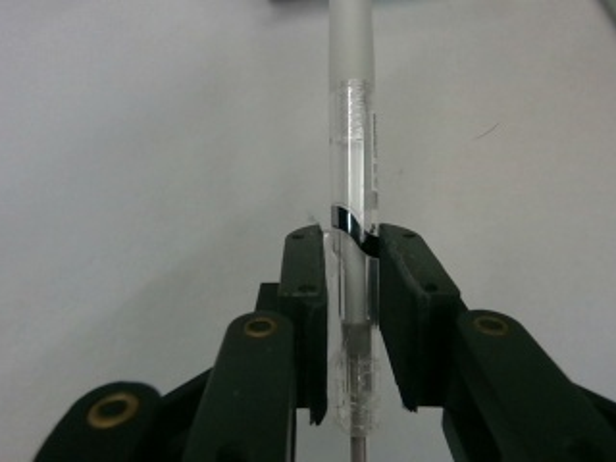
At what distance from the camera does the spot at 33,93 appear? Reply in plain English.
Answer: 6.4 inches, roughly.
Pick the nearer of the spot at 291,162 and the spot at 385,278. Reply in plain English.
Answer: Closer: the spot at 385,278
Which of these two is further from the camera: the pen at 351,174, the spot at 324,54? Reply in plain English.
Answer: The spot at 324,54 is the more distant one.
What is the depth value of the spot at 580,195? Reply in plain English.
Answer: The camera is 6.6 inches from the spot at 580,195.
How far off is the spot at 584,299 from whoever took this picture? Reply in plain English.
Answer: Depth: 6.0 inches.
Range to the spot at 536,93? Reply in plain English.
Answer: 7.2 inches from the camera.
